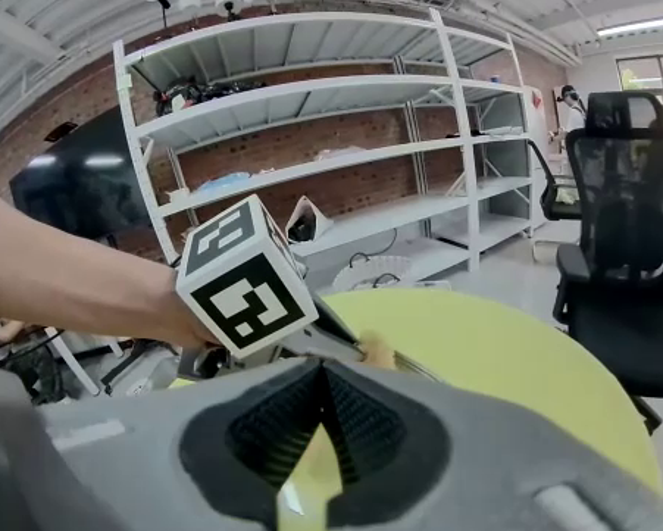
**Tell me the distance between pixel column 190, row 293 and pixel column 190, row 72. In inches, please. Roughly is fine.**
69

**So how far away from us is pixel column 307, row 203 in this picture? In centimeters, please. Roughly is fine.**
128

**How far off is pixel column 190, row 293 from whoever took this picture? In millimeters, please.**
118

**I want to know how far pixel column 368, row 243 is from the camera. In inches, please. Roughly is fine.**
80

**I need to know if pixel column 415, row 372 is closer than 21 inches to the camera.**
Yes.

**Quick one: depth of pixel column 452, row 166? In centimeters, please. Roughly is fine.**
208

